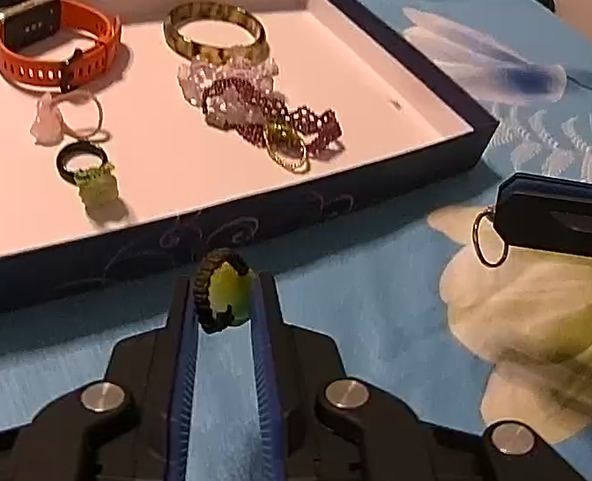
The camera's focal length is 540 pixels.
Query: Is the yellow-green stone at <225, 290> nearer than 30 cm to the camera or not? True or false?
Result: True.
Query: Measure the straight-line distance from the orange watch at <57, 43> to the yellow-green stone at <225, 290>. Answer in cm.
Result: 21.6
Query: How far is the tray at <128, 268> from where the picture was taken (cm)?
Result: 18.3
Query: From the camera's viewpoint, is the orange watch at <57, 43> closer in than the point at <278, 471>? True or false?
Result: False.
